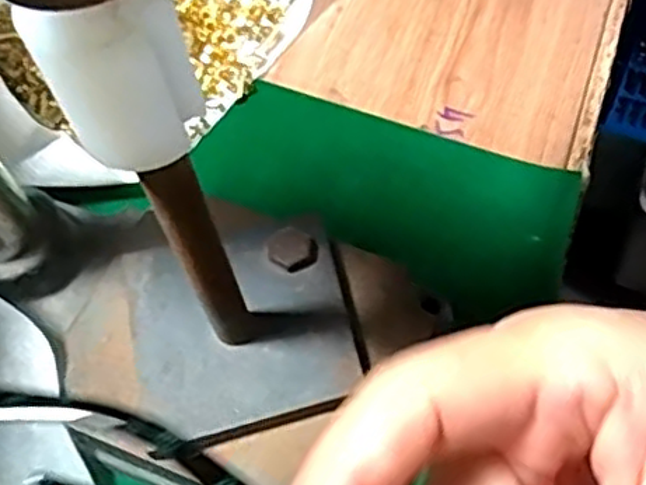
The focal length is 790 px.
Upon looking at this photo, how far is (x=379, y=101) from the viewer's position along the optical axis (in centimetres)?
40.0

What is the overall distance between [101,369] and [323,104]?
172 mm

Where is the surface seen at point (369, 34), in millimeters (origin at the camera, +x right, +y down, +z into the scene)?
(25, -111, 424)

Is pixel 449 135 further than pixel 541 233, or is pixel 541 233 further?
pixel 449 135

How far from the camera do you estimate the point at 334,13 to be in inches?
17.09

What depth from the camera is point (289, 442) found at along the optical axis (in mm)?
286

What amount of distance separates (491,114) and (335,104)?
78 mm

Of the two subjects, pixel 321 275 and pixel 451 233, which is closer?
pixel 321 275

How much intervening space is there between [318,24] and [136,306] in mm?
197

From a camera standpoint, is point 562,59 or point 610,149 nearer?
point 562,59

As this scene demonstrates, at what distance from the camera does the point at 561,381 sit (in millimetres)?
140

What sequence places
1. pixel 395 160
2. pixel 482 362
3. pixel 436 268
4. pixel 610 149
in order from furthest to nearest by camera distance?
pixel 610 149
pixel 395 160
pixel 436 268
pixel 482 362

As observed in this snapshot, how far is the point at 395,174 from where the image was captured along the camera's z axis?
1.242 ft

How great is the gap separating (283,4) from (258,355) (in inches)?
8.44

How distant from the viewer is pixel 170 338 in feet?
0.98

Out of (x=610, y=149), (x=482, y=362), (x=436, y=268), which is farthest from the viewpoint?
(x=610, y=149)

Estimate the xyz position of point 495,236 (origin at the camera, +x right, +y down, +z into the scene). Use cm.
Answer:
(7.9, -0.3, 35.5)

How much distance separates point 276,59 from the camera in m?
0.42

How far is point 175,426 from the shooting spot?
282 millimetres

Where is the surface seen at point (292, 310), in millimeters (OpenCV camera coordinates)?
(-11, 26, 301)

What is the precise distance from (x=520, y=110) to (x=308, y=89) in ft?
0.35

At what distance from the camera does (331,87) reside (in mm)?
408

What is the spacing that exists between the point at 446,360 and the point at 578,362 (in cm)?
2.6
